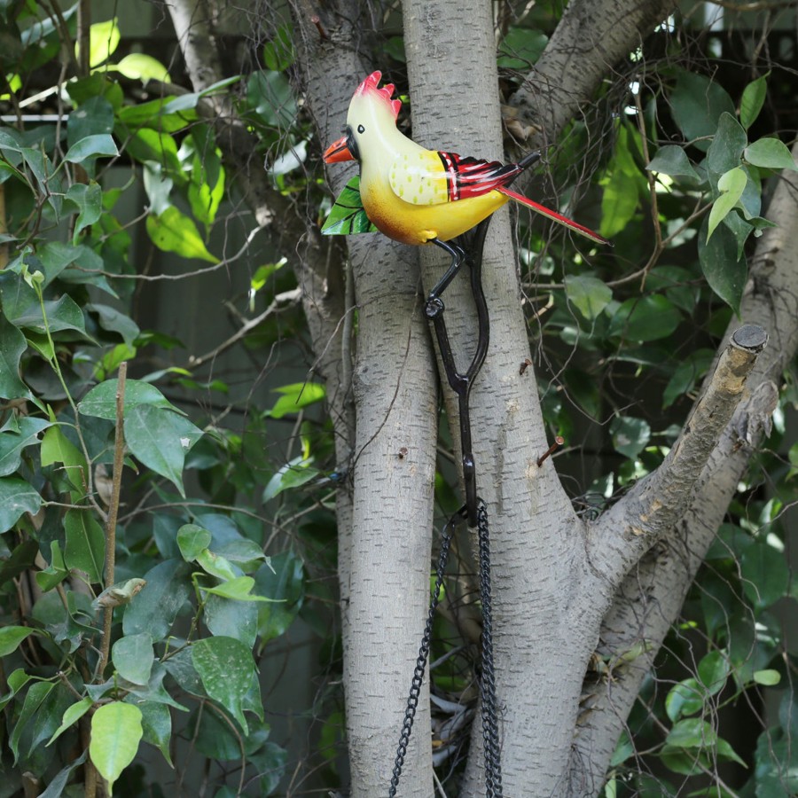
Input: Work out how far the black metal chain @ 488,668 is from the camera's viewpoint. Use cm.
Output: 93.4 centimetres
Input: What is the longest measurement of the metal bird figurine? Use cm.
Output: 17.2 centimetres
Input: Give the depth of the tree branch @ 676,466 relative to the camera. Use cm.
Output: 93.3 centimetres
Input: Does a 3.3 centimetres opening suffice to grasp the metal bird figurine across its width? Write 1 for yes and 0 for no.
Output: 0
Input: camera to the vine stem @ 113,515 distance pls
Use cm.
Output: 94.5 centimetres
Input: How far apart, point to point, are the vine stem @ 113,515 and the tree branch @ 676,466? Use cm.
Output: 35.2 centimetres
